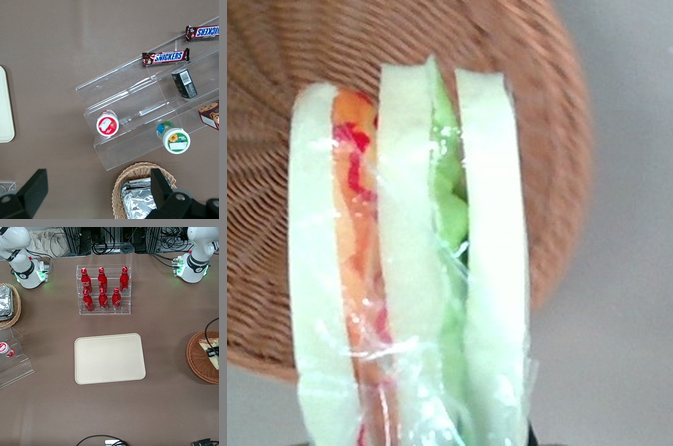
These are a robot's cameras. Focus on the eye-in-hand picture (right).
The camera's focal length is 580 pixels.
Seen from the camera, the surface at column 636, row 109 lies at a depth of 32.2 cm.
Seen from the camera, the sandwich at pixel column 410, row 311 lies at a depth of 11.1 cm.
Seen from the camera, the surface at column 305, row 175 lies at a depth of 12.1 cm.
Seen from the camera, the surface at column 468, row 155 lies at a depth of 12.1 cm.
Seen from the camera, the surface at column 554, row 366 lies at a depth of 40.8 cm.
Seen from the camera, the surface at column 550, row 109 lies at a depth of 27.4 cm.
